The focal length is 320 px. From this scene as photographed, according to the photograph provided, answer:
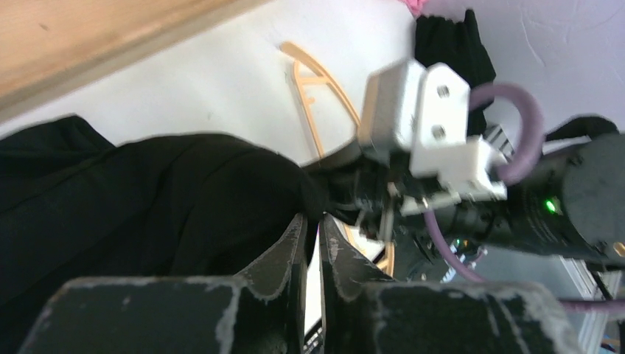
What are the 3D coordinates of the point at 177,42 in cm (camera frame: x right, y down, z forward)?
(-18.0, -17.4, 40.6)

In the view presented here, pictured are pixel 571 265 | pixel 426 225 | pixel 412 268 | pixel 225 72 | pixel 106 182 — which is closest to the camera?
pixel 426 225

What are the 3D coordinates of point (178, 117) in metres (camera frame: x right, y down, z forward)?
(-0.172, -0.075, 0.393)

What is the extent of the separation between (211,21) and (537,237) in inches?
17.04

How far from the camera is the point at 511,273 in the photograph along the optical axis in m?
0.66

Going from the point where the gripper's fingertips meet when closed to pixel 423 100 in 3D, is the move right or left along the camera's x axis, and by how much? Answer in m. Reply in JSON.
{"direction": "right", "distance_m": 0.044}

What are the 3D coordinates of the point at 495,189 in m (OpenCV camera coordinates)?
(0.068, 0.004, 0.120)

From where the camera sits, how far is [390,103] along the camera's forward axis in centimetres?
13.4

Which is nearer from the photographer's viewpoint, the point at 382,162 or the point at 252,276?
the point at 252,276

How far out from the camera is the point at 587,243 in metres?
0.13

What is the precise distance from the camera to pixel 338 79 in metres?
0.53

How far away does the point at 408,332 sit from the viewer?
30 mm

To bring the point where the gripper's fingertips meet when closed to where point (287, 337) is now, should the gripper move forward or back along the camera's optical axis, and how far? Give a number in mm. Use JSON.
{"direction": "back", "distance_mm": 92}

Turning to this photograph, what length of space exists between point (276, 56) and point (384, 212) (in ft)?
1.23

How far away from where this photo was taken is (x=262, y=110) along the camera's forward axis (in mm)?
452

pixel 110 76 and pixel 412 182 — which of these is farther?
pixel 110 76

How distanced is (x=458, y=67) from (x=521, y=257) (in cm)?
43.7

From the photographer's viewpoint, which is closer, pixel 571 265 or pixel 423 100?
pixel 423 100

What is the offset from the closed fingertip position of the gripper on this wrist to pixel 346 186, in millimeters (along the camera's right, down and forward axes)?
(21, -13, 60)

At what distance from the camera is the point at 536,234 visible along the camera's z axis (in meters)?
0.16

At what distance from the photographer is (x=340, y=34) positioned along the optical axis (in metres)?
0.55

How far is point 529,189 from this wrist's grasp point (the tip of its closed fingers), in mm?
111

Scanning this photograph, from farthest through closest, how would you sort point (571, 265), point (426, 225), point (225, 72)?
1. point (571, 265)
2. point (225, 72)
3. point (426, 225)

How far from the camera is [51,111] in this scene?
1.082 feet

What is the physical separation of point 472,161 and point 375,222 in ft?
0.34

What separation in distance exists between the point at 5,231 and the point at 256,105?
0.29 metres

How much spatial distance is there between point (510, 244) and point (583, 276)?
2.804ft
